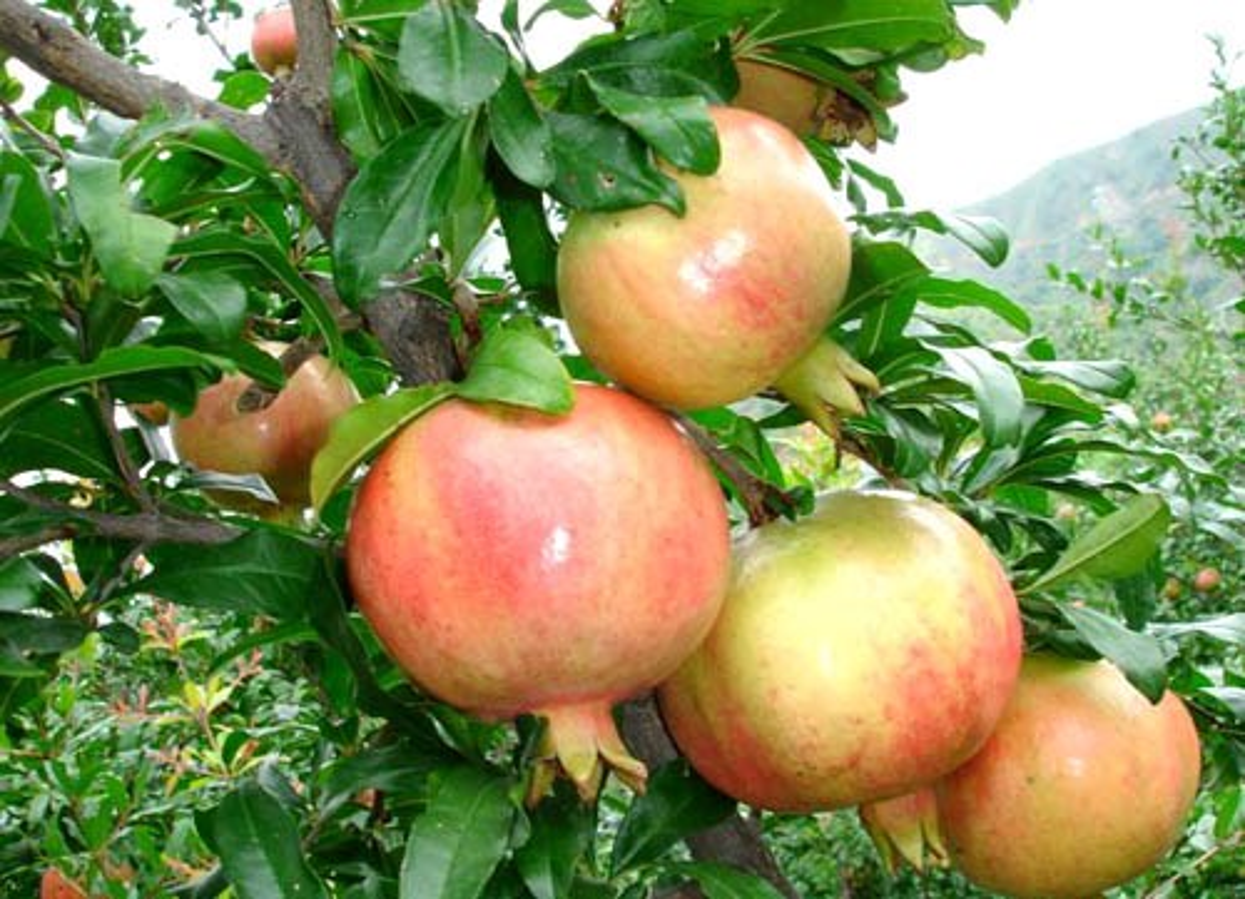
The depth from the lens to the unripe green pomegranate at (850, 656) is 52.7 cm.
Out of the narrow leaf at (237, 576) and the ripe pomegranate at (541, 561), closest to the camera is the ripe pomegranate.
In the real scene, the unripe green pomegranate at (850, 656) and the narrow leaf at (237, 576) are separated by 17.0 cm, point to point.
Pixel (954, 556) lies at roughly 54.6 cm from the camera.
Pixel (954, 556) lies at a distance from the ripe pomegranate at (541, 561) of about 12.1 cm.
